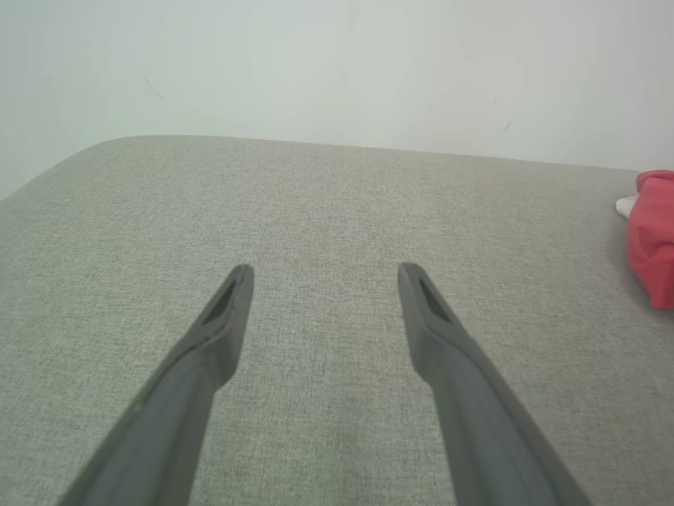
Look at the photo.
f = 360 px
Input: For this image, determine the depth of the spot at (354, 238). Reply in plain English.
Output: The spot at (354, 238) lies at roughly 26.9 cm from the camera.
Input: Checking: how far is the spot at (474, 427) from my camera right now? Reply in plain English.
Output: The spot at (474, 427) lies at roughly 6.5 cm from the camera.
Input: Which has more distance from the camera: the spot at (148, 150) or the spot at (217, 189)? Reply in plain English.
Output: Of the spot at (217, 189) and the spot at (148, 150), the one sitting further away is the spot at (148, 150).
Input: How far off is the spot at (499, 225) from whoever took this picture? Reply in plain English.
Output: The spot at (499, 225) has a depth from the camera of 29.8 cm.
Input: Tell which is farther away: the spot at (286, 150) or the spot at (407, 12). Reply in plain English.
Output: Between the spot at (286, 150) and the spot at (407, 12), the one lying at greater depth is the spot at (407, 12).
